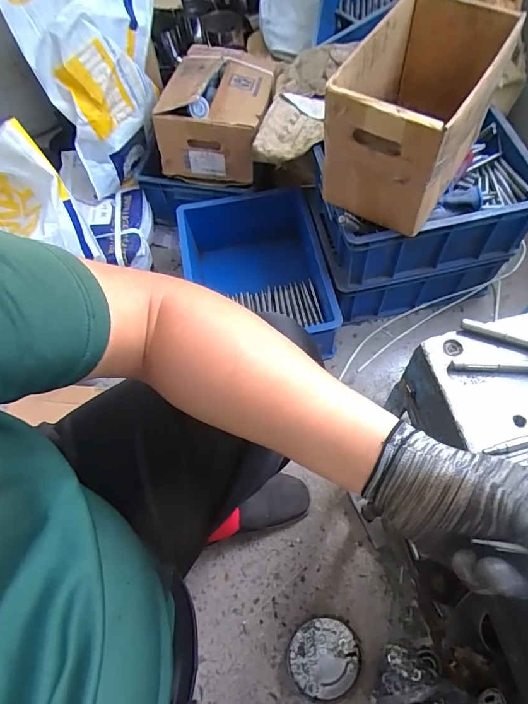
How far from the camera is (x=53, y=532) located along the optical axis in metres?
0.315

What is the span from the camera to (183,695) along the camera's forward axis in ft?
1.241

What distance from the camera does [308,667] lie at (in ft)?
2.184

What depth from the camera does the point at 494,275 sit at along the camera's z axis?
87.7 centimetres

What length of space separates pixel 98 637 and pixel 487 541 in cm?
27.8

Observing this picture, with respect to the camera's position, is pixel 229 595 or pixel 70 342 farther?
pixel 229 595

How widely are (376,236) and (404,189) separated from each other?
100 millimetres

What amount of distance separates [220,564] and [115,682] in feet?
1.651

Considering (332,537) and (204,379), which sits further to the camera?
(332,537)

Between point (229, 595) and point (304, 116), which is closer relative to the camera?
point (229, 595)

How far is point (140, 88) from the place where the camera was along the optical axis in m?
1.017

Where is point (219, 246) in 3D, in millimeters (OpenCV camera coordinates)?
(-104, -265, 1089)

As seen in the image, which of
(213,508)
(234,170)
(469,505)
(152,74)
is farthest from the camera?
(152,74)

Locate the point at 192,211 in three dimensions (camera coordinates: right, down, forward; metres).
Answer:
(-0.159, -0.324, 1.010)

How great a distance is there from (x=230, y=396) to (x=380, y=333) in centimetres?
68.7

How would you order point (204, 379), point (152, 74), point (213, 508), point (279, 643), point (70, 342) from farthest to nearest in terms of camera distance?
1. point (152, 74)
2. point (279, 643)
3. point (213, 508)
4. point (204, 379)
5. point (70, 342)

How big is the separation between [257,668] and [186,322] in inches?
26.20

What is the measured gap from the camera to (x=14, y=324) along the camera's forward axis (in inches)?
10.46

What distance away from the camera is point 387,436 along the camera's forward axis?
11.18 inches

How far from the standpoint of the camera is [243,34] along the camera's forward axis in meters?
1.286

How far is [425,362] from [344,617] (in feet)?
1.726

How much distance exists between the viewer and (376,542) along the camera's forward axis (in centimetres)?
73.8

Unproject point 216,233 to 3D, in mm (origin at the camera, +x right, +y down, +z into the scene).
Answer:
(-110, -289, 1056)
